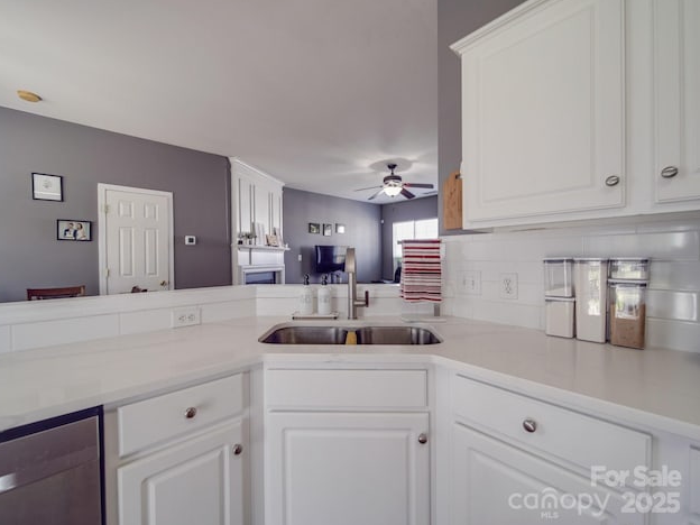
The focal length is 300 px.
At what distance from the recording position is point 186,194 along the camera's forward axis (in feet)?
13.7

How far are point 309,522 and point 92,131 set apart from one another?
4.45m

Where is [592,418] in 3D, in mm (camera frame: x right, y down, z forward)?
(541, 349, 671)

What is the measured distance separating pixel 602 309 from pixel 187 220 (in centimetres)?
449

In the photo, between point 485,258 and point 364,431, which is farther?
point 485,258

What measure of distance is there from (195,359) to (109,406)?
0.81 ft

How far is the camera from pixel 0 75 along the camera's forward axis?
2.44 metres

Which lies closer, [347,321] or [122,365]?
[122,365]

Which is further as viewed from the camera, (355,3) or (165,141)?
(165,141)

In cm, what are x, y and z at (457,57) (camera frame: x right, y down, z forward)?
(58, -112, 163)

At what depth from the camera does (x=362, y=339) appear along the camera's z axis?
148cm

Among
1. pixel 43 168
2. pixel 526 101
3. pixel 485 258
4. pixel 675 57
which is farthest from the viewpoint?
pixel 43 168

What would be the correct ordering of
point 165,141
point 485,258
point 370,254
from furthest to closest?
point 370,254 → point 165,141 → point 485,258

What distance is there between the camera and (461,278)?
1.57 metres

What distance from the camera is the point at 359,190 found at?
254 inches

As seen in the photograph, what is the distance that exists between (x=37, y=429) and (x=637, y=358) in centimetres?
156

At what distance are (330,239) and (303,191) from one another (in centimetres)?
132

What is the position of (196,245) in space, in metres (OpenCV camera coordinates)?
(-2.19, -0.25, 4.23)

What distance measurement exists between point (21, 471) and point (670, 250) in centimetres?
183

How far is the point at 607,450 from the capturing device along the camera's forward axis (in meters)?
0.65

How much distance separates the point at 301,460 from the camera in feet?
3.31

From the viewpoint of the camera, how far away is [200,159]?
4281mm

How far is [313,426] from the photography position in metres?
1.01
